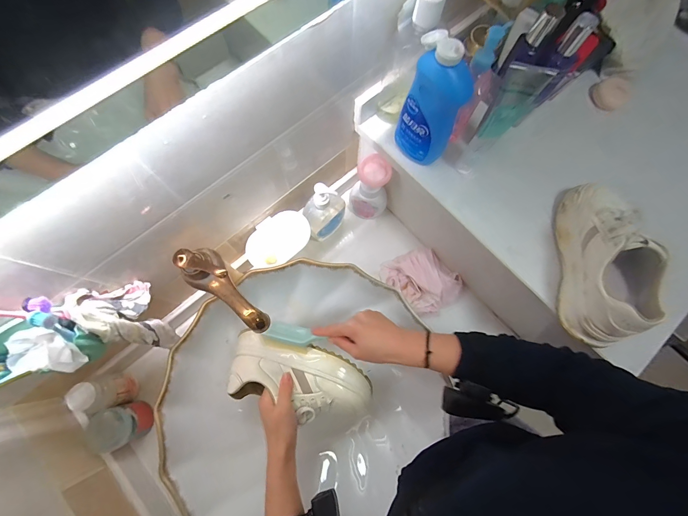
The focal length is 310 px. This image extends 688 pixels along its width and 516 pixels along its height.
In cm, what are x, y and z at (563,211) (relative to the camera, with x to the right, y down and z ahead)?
(35.2, -7.5, 49.4)

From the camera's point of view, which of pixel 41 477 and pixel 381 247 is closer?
pixel 41 477

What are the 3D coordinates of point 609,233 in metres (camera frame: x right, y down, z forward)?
(0.359, -0.033, 0.416)

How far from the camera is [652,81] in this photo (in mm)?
594

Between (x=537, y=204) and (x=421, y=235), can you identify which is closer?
(x=537, y=204)

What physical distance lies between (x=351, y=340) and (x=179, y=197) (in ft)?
1.01

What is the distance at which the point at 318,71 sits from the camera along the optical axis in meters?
0.41

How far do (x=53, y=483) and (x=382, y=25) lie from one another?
31.80 inches

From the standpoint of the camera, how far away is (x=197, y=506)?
45.1 cm

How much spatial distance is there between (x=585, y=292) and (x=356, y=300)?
1.152 feet

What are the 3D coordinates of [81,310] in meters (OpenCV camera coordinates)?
(-0.337, 0.067, 0.395)

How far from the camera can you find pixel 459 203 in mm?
520

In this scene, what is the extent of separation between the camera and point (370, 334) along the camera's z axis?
44.2 centimetres

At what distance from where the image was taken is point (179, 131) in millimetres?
326

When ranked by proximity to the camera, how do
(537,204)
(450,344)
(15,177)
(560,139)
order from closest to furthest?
(450,344)
(537,204)
(15,177)
(560,139)

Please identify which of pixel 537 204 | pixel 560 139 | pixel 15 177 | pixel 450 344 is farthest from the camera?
pixel 560 139

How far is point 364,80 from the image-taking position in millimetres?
495

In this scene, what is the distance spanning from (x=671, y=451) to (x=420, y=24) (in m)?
0.52

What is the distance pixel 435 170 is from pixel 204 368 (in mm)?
529

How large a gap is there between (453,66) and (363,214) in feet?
1.24

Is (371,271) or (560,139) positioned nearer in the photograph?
(371,271)

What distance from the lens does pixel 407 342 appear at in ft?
1.40

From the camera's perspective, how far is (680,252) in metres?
0.75
